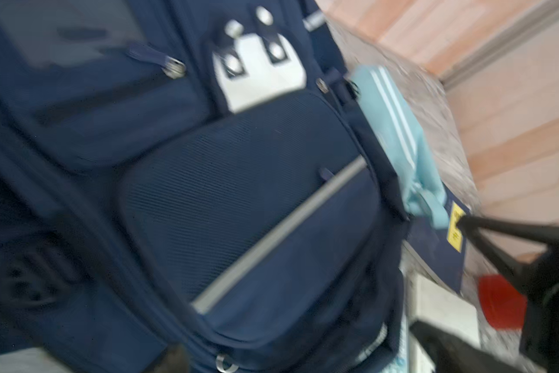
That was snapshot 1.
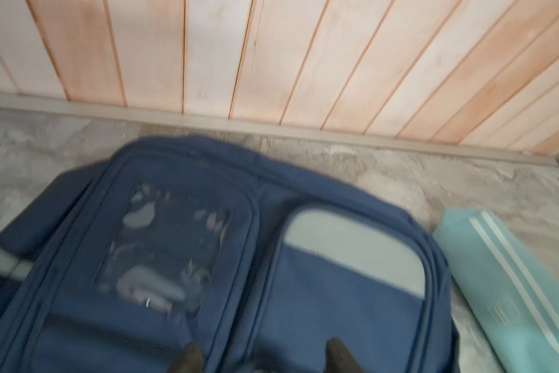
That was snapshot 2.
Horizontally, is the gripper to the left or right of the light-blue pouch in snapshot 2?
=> left
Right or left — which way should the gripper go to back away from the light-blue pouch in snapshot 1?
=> left
